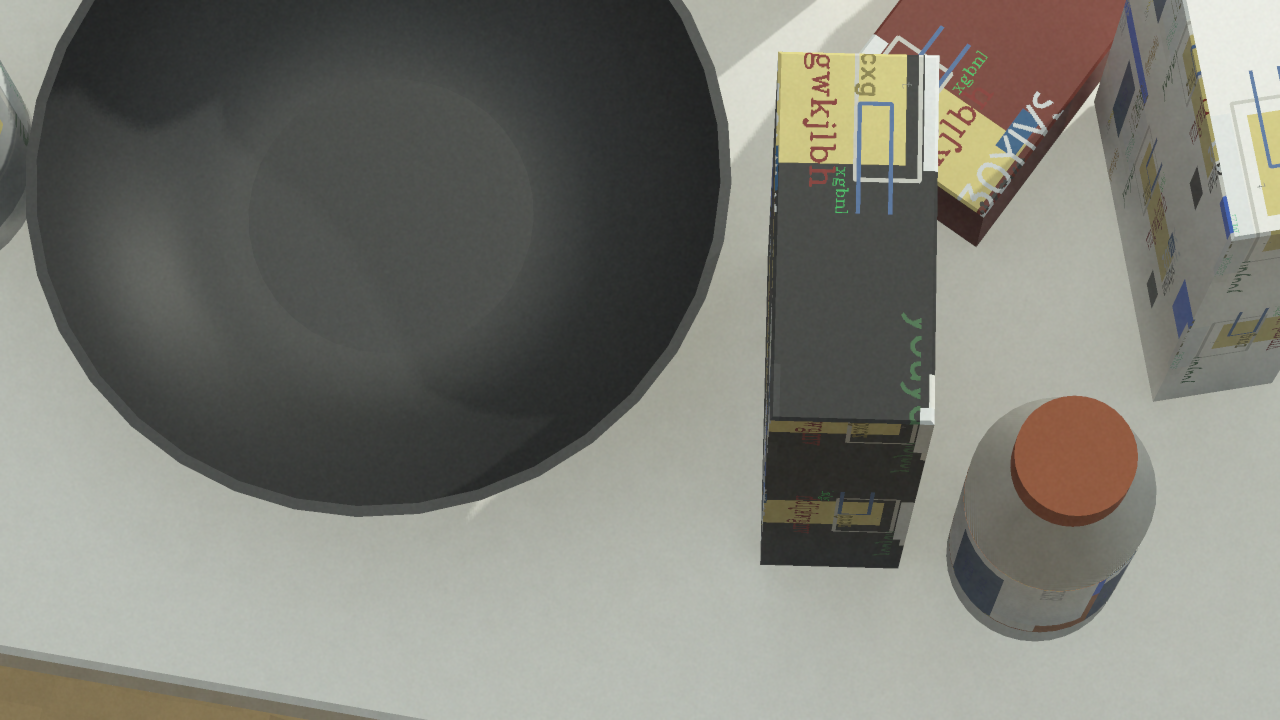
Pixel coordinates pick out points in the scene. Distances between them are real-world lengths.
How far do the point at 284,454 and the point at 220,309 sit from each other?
53mm

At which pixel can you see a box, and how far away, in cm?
(849, 306), 86.0 cm

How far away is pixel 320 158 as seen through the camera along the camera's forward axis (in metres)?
1.051

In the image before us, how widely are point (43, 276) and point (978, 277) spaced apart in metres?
0.260

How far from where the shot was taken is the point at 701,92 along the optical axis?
101.3 cm

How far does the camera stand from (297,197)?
1048 mm

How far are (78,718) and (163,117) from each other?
2.258 feet

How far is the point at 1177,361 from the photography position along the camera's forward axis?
3.242 feet

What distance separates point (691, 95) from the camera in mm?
1018

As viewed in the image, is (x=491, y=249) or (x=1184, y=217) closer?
(x=1184, y=217)

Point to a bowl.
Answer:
(376, 232)

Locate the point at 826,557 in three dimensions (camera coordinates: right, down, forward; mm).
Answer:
(51, 54, 1010)

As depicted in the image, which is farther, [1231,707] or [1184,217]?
[1231,707]

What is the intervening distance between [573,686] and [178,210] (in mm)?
174

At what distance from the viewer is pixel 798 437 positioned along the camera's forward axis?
0.870 metres

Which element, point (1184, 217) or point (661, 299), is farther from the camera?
point (661, 299)

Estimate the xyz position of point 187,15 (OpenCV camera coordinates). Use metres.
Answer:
(-0.127, -0.097, 1.041)

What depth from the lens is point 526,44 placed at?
1051 millimetres

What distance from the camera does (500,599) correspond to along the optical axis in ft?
3.355
